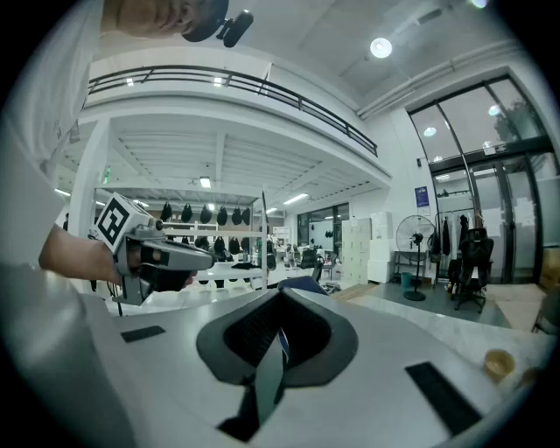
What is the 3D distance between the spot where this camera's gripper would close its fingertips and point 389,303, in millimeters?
884

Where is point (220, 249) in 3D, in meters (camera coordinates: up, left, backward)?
(-0.348, 0.810, -1.691)

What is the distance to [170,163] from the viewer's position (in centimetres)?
216.9

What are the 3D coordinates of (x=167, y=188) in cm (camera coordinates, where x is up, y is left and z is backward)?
(35.2, 111.5, -104.9)

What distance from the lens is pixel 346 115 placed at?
275.5cm

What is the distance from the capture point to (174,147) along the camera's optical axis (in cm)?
175.5

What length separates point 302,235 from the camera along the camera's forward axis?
18.379 ft

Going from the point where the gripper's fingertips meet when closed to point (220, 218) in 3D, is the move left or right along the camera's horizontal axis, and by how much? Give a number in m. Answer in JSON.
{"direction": "left", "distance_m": 0.794}

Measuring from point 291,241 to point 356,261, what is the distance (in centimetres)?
278.6

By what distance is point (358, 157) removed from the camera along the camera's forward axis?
7.086ft

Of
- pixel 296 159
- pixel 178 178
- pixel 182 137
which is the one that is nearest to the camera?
pixel 182 137

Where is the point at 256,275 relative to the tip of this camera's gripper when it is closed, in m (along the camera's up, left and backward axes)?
(-0.482, 0.243, -1.219)

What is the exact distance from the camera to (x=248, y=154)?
7.343 ft

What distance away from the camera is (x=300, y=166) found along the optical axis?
270.7cm

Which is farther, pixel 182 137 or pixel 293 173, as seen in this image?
pixel 293 173

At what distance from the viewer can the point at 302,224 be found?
18.461 ft

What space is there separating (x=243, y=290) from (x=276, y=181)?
2780 mm

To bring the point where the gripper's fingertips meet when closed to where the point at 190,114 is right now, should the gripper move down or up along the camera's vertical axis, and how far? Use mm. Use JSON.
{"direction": "up", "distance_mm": 1244}

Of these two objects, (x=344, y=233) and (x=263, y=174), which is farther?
(x=344, y=233)

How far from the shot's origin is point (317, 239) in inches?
219.47

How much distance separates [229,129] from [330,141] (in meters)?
1.506

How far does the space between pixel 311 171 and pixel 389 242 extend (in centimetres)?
239.7

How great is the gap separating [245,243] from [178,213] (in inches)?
152.68

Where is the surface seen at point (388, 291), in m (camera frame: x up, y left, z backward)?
(-1.319, -2.108, -1.985)

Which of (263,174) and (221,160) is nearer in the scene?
(221,160)

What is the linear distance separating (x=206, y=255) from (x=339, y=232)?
4.997 metres

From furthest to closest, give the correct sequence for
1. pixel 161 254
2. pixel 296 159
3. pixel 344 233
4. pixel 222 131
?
pixel 344 233
pixel 296 159
pixel 222 131
pixel 161 254
